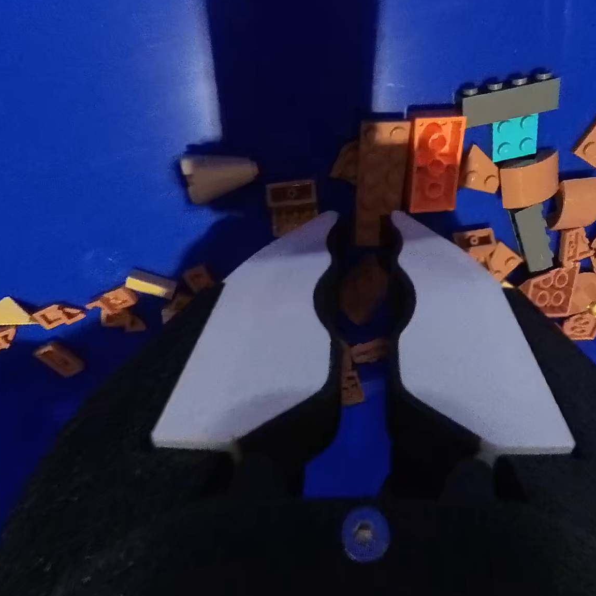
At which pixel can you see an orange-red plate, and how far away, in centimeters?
[433, 165], 12.7 centimeters

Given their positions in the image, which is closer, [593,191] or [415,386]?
[415,386]

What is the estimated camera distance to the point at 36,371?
0.189m

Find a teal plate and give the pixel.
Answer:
(514, 138)

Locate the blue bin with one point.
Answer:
[30, 15]

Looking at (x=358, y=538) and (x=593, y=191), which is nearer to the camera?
(x=358, y=538)

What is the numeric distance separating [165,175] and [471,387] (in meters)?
0.114

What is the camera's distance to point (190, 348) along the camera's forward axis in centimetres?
8.5

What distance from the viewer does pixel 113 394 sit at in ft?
0.257

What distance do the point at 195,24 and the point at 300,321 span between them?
89 millimetres

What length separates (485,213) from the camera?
14.8 centimetres

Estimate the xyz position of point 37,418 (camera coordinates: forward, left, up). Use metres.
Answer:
(0.195, 0.102, -0.046)

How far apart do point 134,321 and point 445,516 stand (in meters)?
0.145

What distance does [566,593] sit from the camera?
4.6 cm

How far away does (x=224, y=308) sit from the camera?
92mm

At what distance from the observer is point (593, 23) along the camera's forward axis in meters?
0.107

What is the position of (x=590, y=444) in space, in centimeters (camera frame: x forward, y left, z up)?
(6.2, -4.5, -2.2)

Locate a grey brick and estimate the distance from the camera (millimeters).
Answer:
(508, 101), 116 millimeters

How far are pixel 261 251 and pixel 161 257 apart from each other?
0.065 metres

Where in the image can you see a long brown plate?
(377, 165)

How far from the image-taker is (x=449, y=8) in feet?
0.350
